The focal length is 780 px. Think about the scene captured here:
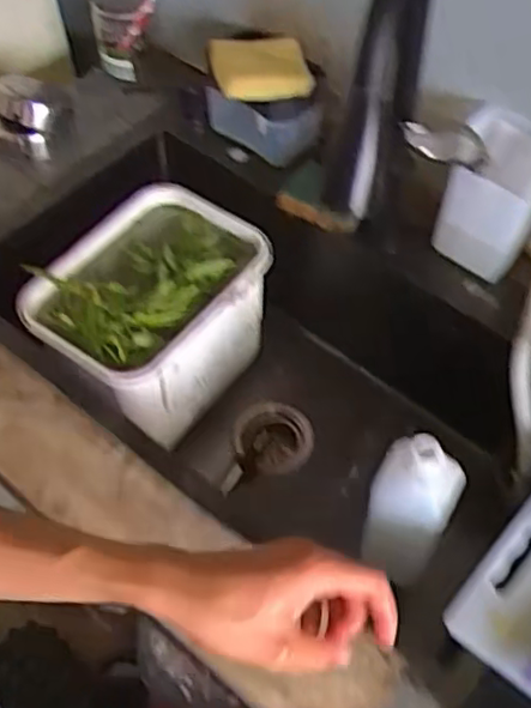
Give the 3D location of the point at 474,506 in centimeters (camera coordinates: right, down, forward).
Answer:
(25.2, 18.4, 92.2)

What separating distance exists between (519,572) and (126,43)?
0.843 meters

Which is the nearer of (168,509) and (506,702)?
(506,702)

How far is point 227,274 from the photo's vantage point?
930mm

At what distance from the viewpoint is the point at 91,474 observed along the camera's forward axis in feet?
2.508

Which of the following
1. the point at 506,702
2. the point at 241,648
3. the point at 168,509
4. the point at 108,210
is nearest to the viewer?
the point at 241,648

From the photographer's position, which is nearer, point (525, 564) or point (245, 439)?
point (525, 564)

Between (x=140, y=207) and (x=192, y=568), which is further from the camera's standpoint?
(x=140, y=207)

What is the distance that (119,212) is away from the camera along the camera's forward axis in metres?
1.006

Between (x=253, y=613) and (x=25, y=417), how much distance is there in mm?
415

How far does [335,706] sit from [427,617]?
10.71 inches

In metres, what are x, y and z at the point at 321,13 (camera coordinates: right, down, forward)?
(0.066, -0.397, 0.929)

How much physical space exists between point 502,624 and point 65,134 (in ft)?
2.608

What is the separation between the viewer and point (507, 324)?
2.829 ft

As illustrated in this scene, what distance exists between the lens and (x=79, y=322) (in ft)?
2.977

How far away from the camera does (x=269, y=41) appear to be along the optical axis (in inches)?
37.90

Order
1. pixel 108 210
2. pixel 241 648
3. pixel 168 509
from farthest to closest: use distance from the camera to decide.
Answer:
pixel 108 210 > pixel 168 509 > pixel 241 648

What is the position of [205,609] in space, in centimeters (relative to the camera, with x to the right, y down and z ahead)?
(-3.6, 15.4, 46.4)

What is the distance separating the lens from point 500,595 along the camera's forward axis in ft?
2.254

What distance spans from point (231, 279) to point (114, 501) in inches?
11.98

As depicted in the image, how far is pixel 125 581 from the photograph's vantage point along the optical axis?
18.63 inches

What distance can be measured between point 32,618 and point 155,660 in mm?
438

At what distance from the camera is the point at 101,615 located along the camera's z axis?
4.949 ft
